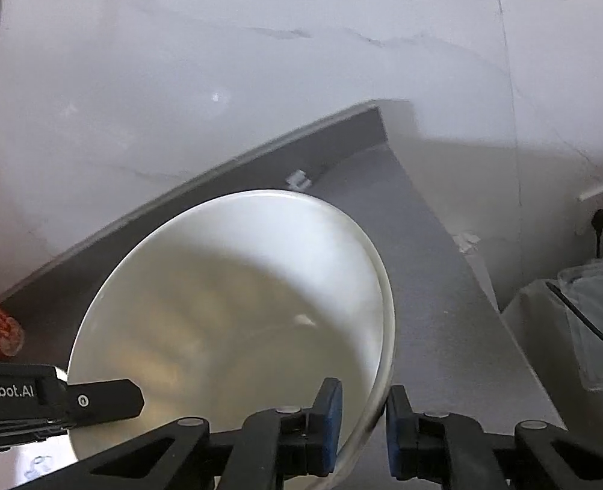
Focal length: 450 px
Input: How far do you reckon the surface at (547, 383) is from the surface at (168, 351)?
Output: about 18.4 in
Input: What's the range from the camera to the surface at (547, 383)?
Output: about 18.5 in
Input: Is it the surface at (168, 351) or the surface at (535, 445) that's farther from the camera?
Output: the surface at (168, 351)
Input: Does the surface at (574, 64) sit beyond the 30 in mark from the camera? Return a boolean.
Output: false
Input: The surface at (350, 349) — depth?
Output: about 7.1 in
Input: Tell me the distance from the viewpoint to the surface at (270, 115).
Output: about 17.6 in
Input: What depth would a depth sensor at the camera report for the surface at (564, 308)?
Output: about 19.8 in
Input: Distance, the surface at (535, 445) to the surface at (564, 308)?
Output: about 20.6 in
